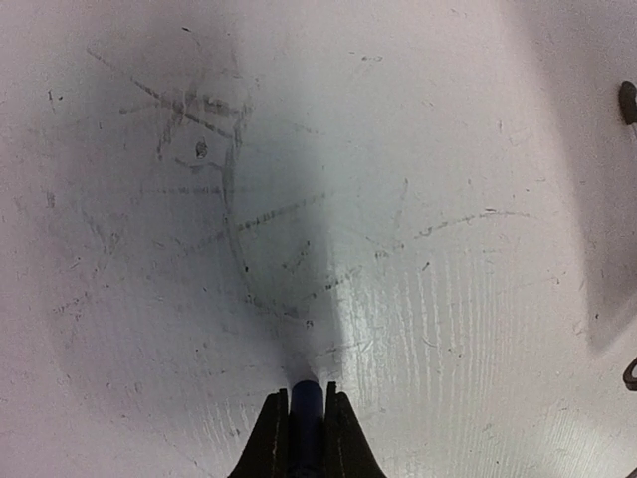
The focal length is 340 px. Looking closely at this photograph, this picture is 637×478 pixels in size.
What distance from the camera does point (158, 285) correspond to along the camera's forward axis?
0.101 metres

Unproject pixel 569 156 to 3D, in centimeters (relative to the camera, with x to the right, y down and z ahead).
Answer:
(11.7, -3.4, 12.0)

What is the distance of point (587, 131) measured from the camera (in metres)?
0.121

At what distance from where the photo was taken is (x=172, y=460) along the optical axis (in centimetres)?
10.7

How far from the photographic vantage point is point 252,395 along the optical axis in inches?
4.27

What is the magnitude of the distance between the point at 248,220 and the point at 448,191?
69 mm

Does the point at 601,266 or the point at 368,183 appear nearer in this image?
the point at 368,183

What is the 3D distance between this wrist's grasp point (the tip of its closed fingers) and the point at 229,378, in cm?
3.1

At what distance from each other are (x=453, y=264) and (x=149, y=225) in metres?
0.104

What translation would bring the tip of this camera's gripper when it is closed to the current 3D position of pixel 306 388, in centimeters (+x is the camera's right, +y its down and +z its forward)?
(-0.2, 0.2, 1.5)

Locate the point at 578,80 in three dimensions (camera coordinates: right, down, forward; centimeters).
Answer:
(13.1, -7.4, 11.8)

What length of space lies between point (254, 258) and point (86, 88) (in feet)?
0.274

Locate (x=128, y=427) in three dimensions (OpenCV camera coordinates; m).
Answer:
(-0.070, 0.075, 0.103)

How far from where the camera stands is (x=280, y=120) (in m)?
0.102

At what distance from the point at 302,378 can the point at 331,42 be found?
0.115 metres

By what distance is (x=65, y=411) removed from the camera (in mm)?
99

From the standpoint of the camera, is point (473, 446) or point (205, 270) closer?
point (205, 270)

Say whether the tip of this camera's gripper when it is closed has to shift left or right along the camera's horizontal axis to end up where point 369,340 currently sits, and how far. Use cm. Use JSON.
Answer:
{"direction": "right", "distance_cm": 2.0}

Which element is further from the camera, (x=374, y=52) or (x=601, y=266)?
(x=601, y=266)

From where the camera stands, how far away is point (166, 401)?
0.104 meters

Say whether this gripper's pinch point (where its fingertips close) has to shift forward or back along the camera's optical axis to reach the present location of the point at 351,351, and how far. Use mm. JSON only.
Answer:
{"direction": "forward", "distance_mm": 18}

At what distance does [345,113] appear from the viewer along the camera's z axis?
0.342ft

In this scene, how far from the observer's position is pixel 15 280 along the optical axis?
9.2 centimetres

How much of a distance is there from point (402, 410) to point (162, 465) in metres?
0.100

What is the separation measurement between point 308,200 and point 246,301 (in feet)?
0.123
